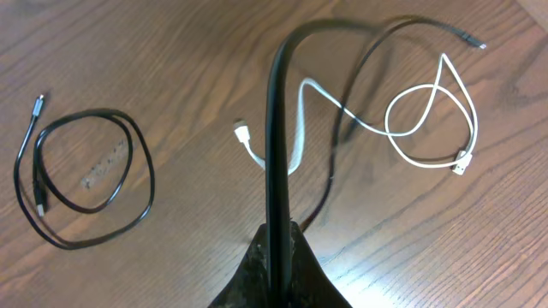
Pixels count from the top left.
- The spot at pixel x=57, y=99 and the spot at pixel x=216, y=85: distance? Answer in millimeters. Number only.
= 199
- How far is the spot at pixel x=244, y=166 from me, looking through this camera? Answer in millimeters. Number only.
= 331
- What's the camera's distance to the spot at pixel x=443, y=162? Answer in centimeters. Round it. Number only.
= 32
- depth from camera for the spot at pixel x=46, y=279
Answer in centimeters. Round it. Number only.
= 33
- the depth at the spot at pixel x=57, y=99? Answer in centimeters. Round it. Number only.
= 34
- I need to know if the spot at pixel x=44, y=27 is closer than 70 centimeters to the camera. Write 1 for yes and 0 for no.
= 1
